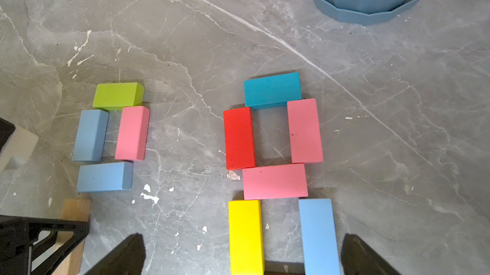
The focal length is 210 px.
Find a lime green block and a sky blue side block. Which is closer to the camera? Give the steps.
Lime green block: pixel (115, 95), depth: about 26.2 cm
Sky blue side block: pixel (319, 238), depth: about 18.1 cm
Depths: 18.1 < 26.2
Answer: sky blue side block
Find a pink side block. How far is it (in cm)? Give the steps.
Pixel: (303, 114)
Edge pixels: (302, 99), (307, 162)
Apparent size = sqrt((307 - 302)^2 + (162 - 99)^2) = 63 px
Physical size: about 5.9 cm
Distance from the camera = focal length * physical size / apparent size = 210 * 5.9 / 63 = 19.7 cm
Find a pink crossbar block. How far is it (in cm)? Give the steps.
Pixel: (270, 182)
Edge pixels: (243, 183), (306, 179)
Apparent size = sqrt((306 - 243)^2 + (183 - 179)^2) = 63 px
Physical size: about 5.8 cm
Distance from the camera = focal length * physical size / apparent size = 210 * 5.8 / 63 = 19.3 cm
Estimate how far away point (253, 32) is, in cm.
26.1
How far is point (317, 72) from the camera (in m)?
0.232
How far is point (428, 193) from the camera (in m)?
0.186
